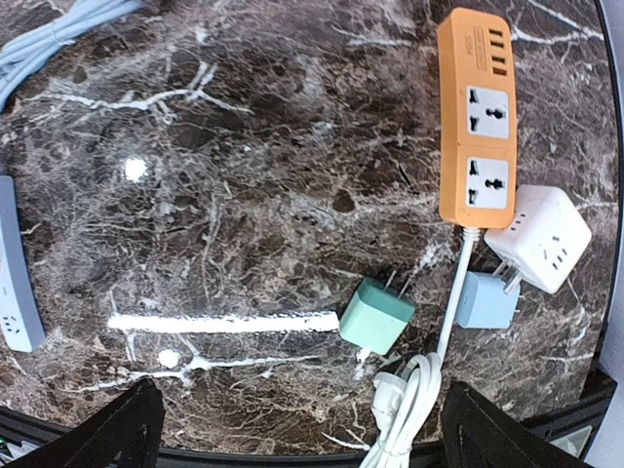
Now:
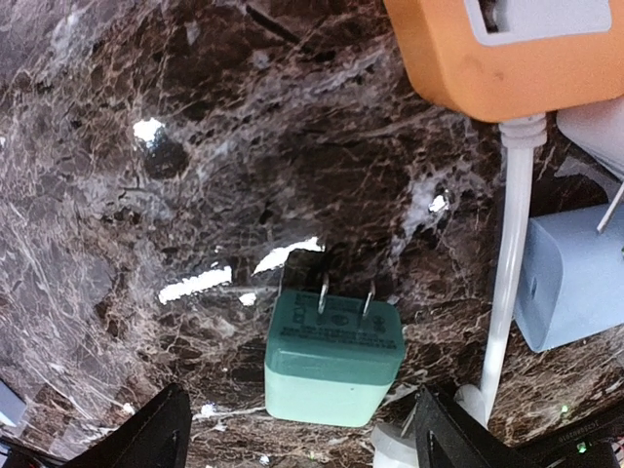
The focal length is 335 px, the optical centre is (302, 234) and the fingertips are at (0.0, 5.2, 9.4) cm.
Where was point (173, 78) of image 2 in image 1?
[362, 176]
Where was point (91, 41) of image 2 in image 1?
[334, 141]
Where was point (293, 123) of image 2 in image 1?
[398, 211]
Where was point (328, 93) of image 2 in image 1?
[412, 205]
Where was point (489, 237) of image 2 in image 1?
[450, 277]
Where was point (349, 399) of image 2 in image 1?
[388, 327]
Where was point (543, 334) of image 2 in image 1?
[467, 322]
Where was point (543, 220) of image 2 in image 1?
[472, 272]
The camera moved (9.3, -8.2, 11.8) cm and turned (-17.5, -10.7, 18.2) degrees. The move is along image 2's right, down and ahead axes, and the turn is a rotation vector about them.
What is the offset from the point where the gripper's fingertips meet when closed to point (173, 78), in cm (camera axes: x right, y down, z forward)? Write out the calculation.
Match in image 1: (362, 176)
Lens distortion: too large to triangulate
Estimated depth ~ 8.1 cm
Right of the camera ~ -3.6 cm
Down from the camera ~ -4.3 cm
From the fingertips = (right, down, depth) - fingertips = (-3.6, -4.3, 8.1) - (0.0, 5.2, 9.4) = (-3.6, -9.5, -1.3) cm
Would closing now pinch that exact spot? no
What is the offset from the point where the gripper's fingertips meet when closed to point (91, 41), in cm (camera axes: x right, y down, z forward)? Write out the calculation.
Match in image 1: (334, 141)
Lens distortion: too large to triangulate
Estimated depth ~ 7.5 cm
Right of the camera ~ -6.4 cm
Down from the camera ~ -5.9 cm
From the fingertips = (right, down, depth) - fingertips = (-6.4, -5.9, 7.5) - (0.0, 5.2, 9.4) = (-6.4, -11.1, -1.9) cm
Would closing now pinch that exact spot? no
